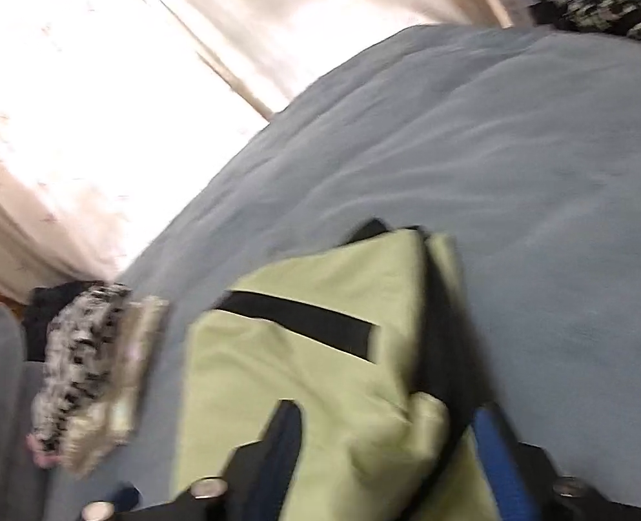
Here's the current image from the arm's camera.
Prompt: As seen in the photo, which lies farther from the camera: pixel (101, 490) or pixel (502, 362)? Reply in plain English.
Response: Probably pixel (101, 490).

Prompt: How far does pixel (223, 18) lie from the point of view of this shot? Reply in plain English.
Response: Somewhere near 51.2 in.

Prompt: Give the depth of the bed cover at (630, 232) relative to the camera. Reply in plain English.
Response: Somewhere near 8.6 in.

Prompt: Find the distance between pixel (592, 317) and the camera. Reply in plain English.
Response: About 8.1 in.

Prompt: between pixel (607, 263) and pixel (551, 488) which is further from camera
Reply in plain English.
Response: It would be pixel (607, 263).

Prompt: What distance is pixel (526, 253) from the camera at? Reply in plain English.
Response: Depth: 11.1 in.

